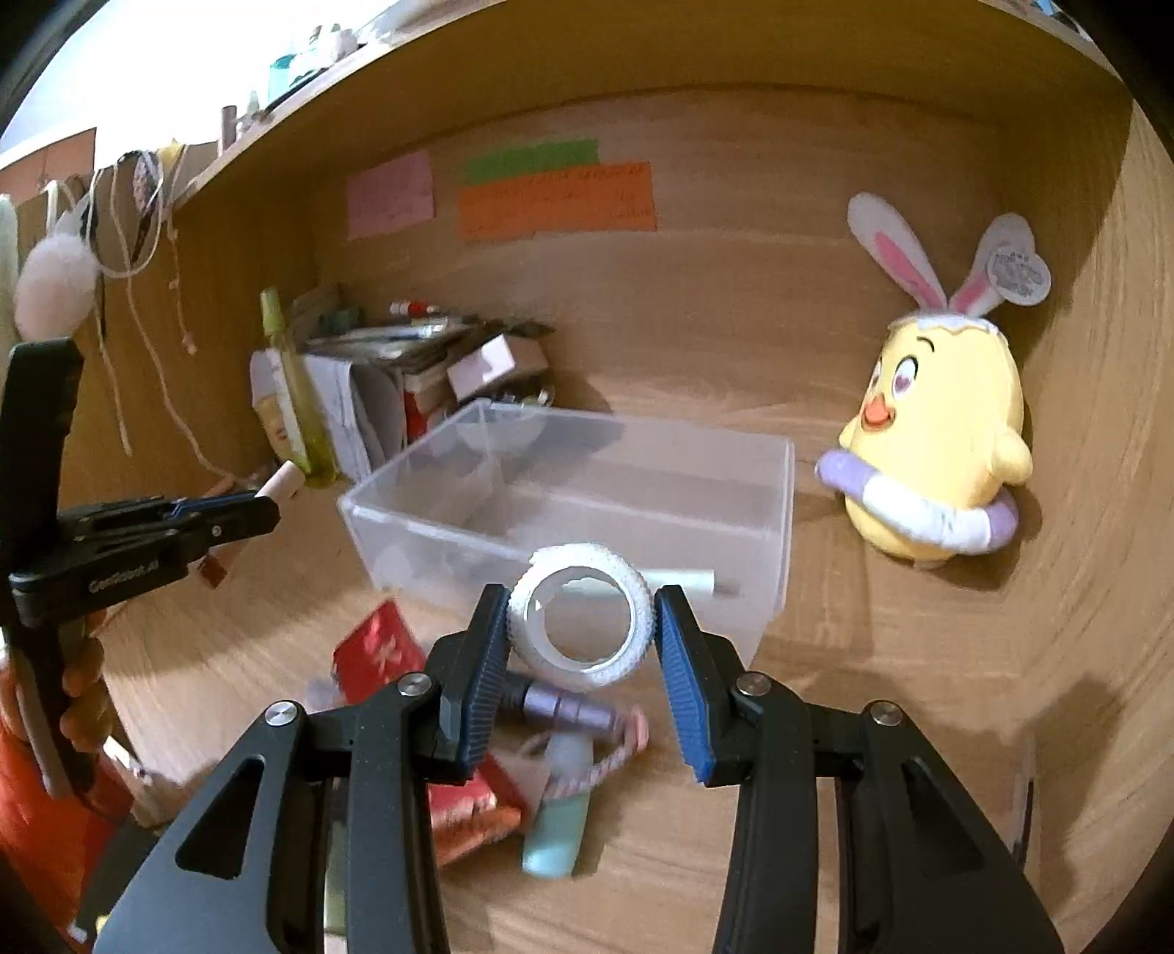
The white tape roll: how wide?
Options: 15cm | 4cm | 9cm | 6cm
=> 4cm
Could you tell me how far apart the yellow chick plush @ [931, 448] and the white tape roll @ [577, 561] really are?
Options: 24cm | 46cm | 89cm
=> 24cm
